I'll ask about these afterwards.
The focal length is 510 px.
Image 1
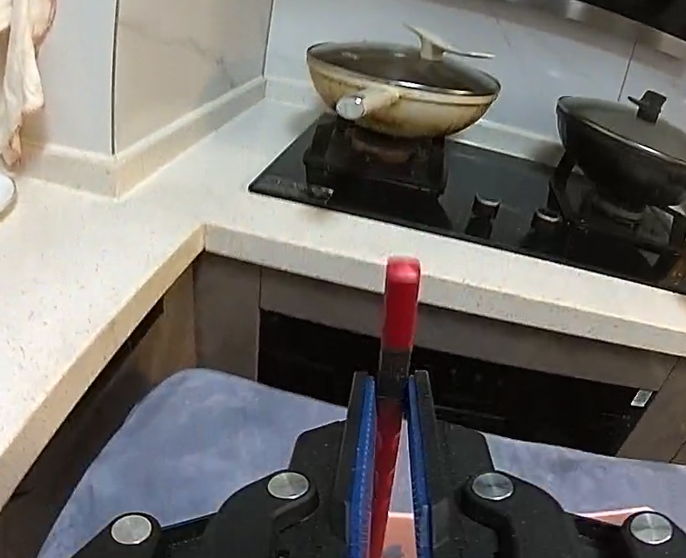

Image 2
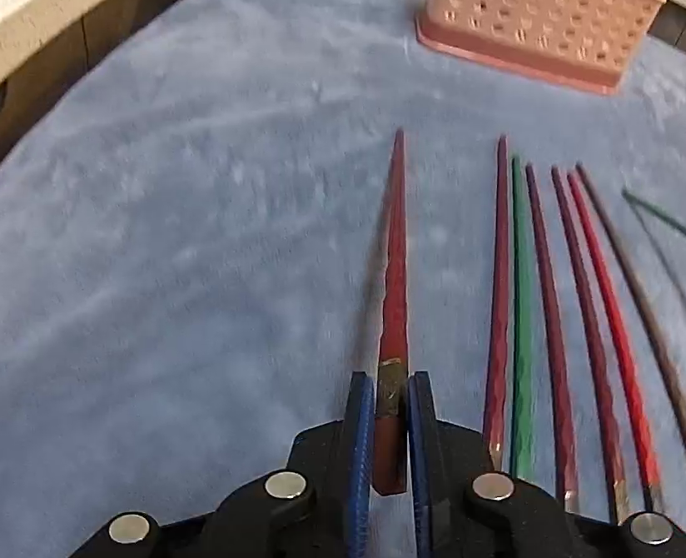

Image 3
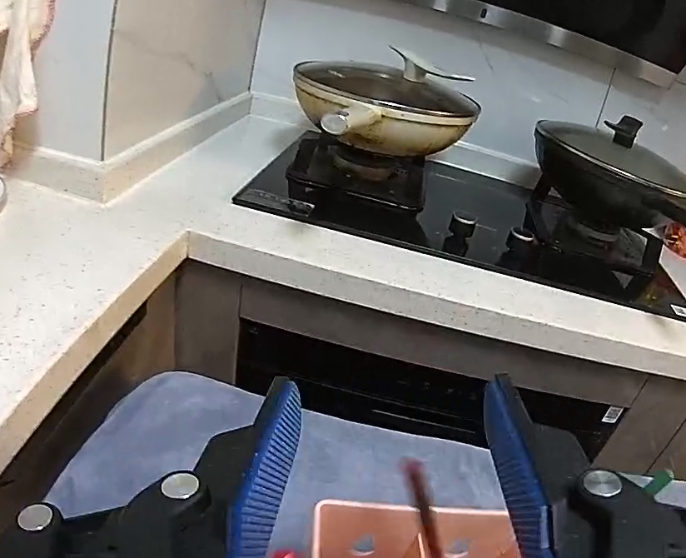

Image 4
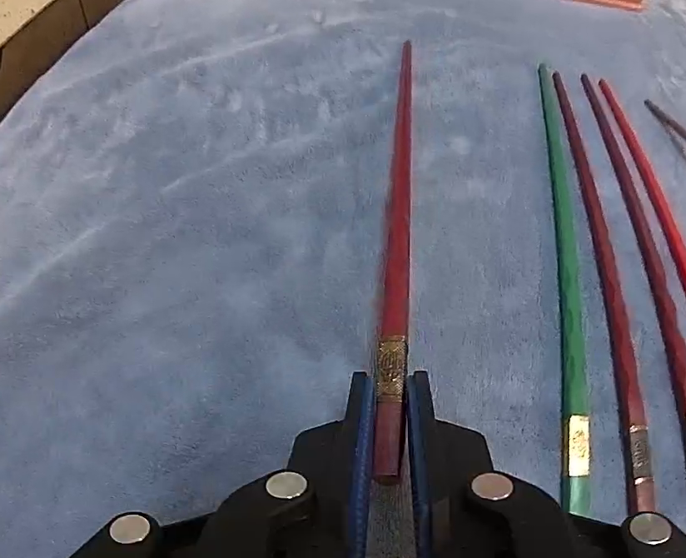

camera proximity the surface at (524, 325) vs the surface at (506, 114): The surface at (524, 325)
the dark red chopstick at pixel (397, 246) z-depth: 19 cm
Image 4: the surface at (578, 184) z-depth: 21 cm
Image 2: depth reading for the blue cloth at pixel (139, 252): 23 cm
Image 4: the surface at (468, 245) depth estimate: 19 cm
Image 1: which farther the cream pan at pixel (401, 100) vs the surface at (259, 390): The cream pan at pixel (401, 100)
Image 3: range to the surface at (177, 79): 76 cm
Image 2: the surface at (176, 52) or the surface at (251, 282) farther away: The surface at (176, 52)
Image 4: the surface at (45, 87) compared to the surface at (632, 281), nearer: The surface at (632, 281)
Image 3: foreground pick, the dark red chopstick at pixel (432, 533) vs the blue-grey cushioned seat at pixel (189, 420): The dark red chopstick
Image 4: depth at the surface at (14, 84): 28 cm
